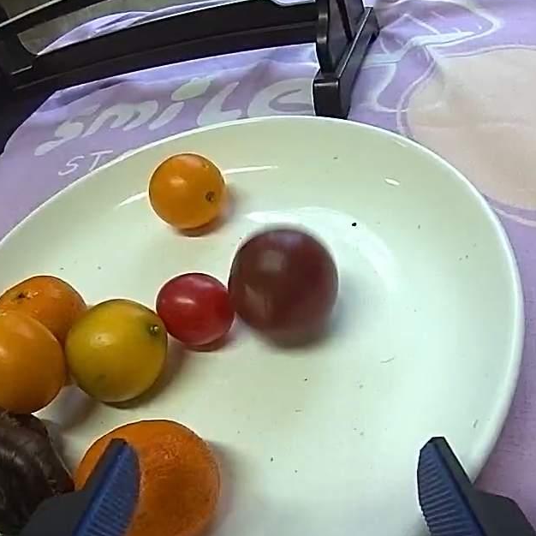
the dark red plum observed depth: 18 centimetres.
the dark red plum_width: 4 centimetres.
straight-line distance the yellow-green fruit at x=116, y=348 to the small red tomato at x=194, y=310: 3 centimetres.
